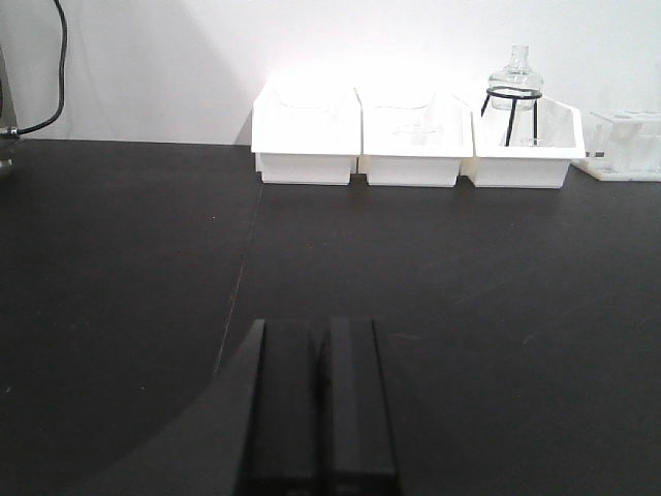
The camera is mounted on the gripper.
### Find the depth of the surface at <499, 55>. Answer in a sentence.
The camera is 864 mm from the surface at <499, 55>.

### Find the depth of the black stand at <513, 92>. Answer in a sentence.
The camera is 730 mm from the black stand at <513, 92>.

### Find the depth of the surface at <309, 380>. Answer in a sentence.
The camera is 93 mm from the surface at <309, 380>.

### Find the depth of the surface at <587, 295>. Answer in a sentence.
The camera is 476 mm from the surface at <587, 295>.

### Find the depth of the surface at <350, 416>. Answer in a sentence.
The camera is 82 mm from the surface at <350, 416>.

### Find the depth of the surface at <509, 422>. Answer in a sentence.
The camera is 331 mm from the surface at <509, 422>.

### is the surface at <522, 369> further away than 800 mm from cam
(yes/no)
No.

